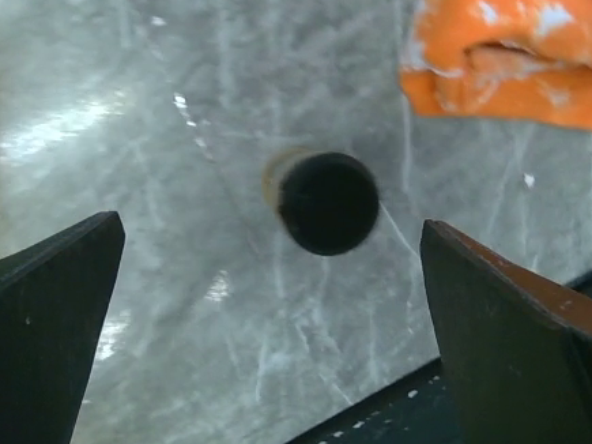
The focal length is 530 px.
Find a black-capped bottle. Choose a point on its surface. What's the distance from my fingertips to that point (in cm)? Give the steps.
Where the fingertips would meet: pixel (270, 229), depth ≈ 14.9 cm
Black-capped bottle: pixel (328, 203), depth ≈ 20.8 cm
Forward = object depth − fingertip depth = 20.8 − 14.9 = 5.9 cm
Right of the fingertips ≈ 2.0 cm
Down from the fingertips ≈ -0.3 cm
Straight-line distance = √(forward² + right² + down²) = √(5.9² + 2.0² + (-0.3)²) = 6.2 cm
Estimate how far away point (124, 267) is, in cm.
30.0
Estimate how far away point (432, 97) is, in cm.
31.0
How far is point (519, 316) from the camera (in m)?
0.085
